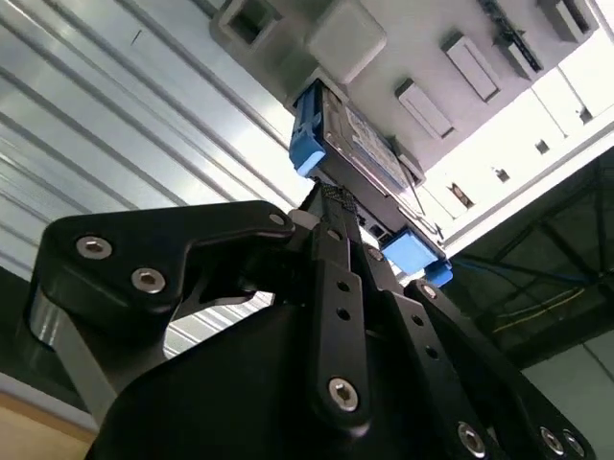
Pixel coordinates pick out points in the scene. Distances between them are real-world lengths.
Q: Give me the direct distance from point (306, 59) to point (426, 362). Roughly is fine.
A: About 28 cm.
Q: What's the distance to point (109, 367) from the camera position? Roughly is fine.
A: About 6 cm.
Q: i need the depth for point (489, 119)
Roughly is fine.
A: About 32 cm.
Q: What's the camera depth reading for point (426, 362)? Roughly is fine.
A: About 8 cm.
